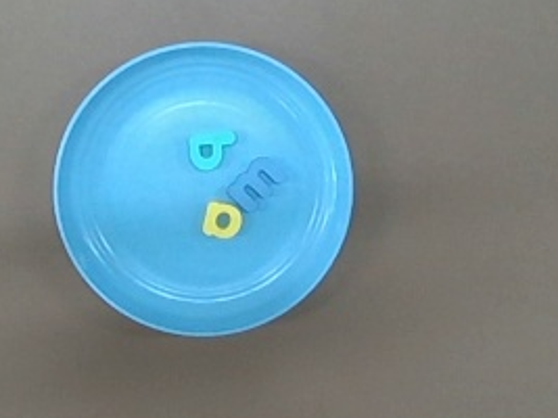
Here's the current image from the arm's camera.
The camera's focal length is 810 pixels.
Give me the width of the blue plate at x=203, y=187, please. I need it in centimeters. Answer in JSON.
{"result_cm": 19.6}
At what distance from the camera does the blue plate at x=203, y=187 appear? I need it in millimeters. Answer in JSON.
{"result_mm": 551}
